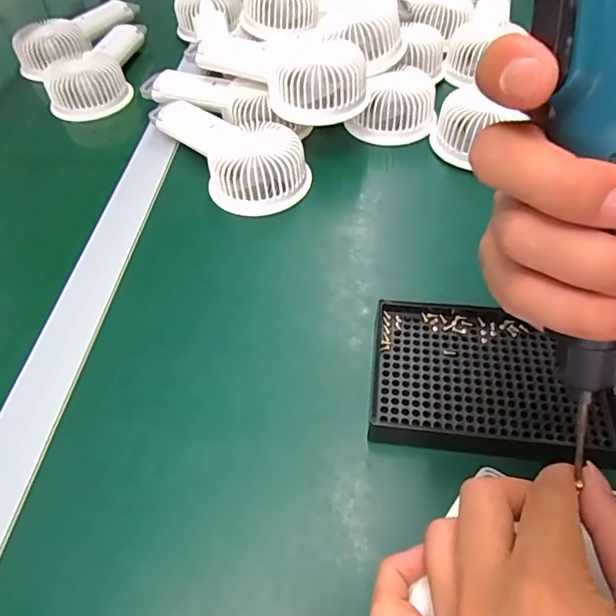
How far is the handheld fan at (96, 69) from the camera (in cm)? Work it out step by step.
Endpoints: (45, 89), (146, 30)
Actual size ≈ 13.7 cm
Size in the image = √((146 − 45)² + (89 − 30)²) = 117 px
Focal length ≈ 470 px
Distance from the camera = focal length × actual size ÷ size in the image = 470 × 13.7 ÷ 117 = 55.0 cm
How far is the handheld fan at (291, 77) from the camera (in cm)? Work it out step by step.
Endpoints: (195, 61), (366, 63)
Actual size ≈ 15.9 cm
Size in the image = √((366 − 195)² + (63 − 61)²) = 171 px
Distance from the camera = focal length × actual size ÷ size in the image = 470 × 15.9 ÷ 171 = 43.7 cm
